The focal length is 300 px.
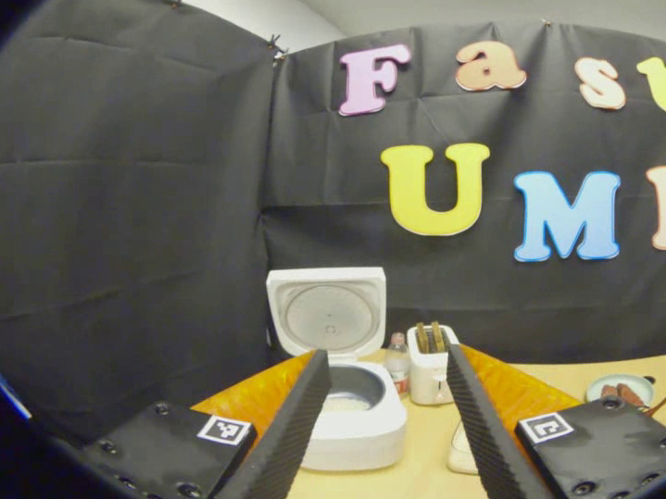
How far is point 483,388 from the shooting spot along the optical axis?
9.6 centimetres

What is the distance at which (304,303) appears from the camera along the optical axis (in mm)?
659

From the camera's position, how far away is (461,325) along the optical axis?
36.81 inches

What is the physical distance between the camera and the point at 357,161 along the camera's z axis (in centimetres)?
104.3

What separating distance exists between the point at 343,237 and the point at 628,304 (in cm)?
109.5

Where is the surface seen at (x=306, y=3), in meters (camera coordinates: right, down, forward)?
(-0.431, -2.691, 1.924)

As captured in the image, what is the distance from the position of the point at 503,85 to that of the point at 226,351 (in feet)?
4.973

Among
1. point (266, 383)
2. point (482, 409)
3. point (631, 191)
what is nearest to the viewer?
point (482, 409)

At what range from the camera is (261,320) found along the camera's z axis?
1237mm

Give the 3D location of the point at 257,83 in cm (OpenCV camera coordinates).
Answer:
(-39.7, -87.0, 117.3)

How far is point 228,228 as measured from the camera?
1.103 meters

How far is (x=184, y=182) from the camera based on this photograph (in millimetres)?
924

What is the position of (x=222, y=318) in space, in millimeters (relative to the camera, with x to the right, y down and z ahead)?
(-431, 303, 1064)

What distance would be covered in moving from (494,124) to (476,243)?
461mm

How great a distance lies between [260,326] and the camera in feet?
4.030

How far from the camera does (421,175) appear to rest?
0.911m

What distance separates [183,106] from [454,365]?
115.4cm

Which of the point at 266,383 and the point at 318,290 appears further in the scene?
the point at 318,290

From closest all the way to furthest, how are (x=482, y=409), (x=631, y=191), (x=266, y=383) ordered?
(x=482, y=409), (x=266, y=383), (x=631, y=191)

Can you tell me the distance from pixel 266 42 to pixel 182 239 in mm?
1207

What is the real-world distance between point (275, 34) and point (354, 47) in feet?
2.103

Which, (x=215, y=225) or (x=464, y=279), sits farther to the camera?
(x=215, y=225)

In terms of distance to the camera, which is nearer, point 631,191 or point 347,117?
point 631,191
